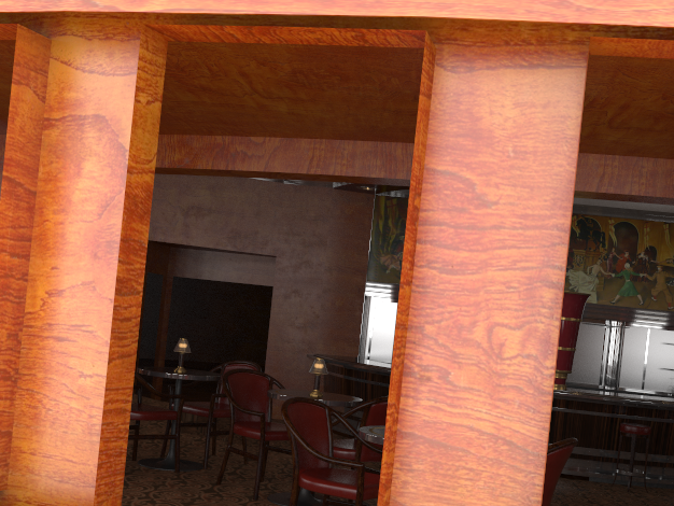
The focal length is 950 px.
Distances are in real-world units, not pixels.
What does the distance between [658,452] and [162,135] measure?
7.96 metres

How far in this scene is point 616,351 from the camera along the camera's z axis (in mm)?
14168

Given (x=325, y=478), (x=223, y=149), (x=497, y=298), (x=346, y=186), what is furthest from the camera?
(x=346, y=186)

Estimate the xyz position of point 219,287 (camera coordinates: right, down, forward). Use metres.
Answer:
(-3.32, 1.00, 27.03)

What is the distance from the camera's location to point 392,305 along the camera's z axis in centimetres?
1476

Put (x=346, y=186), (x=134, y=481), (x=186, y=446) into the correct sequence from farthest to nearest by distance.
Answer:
(x=346, y=186)
(x=186, y=446)
(x=134, y=481)

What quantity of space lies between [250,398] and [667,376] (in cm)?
937

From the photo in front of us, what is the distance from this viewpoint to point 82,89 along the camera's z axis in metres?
3.06

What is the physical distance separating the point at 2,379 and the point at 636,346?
500 inches

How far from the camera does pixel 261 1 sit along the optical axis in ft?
8.73

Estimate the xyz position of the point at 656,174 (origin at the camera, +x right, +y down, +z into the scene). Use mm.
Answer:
(1655, -404, 4942)

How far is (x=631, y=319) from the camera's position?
14153 mm

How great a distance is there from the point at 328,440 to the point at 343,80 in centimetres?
204

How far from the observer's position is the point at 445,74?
107 inches

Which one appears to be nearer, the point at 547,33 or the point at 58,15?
the point at 547,33

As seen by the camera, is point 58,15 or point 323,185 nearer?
point 58,15

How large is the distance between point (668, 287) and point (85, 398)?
12.6 metres

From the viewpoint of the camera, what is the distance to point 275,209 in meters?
14.5

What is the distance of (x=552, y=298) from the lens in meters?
2.59

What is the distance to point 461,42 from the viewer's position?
2716 mm

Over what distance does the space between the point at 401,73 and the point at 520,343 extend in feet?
5.18

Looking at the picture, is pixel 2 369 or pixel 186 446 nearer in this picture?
pixel 2 369

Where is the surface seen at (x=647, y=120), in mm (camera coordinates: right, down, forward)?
(1343, -573, 4141)
